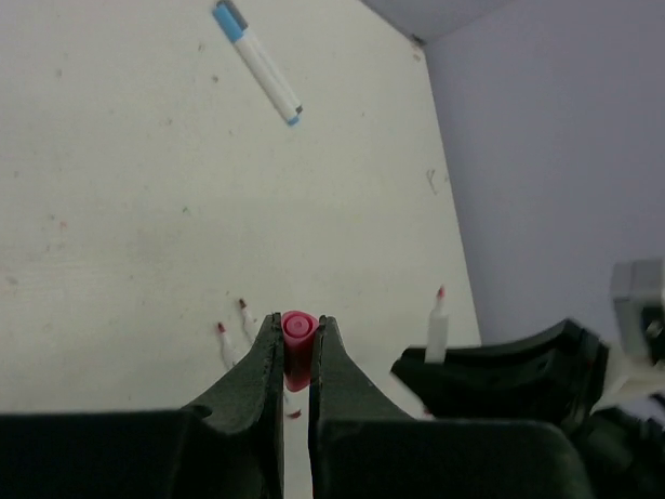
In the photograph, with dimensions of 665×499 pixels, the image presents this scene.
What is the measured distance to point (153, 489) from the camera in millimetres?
30

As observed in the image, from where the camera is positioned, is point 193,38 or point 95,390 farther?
point 193,38

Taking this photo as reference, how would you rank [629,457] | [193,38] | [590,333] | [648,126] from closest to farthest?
1. [629,457]
2. [590,333]
3. [193,38]
4. [648,126]

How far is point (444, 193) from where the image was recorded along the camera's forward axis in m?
0.749

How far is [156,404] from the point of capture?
0.874ft

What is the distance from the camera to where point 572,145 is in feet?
2.313

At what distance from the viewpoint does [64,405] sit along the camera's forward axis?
0.740 ft

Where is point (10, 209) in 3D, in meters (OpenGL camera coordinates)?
(-0.171, 0.021, -0.223)

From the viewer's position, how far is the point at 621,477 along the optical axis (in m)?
0.221

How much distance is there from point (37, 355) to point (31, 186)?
0.303 ft

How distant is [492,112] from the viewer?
0.779 meters

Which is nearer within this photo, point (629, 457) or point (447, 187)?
point (629, 457)

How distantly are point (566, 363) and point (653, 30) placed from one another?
0.661 metres

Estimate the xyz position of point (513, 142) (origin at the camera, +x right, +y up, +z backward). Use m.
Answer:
(0.328, 0.194, -0.761)

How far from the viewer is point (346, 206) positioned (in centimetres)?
48.5

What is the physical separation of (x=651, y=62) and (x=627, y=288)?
24.91 inches

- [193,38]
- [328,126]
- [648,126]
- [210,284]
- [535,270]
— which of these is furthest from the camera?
[535,270]

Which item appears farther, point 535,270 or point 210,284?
point 535,270

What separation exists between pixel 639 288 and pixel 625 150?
588mm

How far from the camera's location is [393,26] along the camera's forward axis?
739 millimetres

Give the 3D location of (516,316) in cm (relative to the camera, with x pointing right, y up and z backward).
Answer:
(33.9, -12.4, -77.3)

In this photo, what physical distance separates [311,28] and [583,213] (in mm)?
530

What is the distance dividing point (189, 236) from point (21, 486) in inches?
11.53
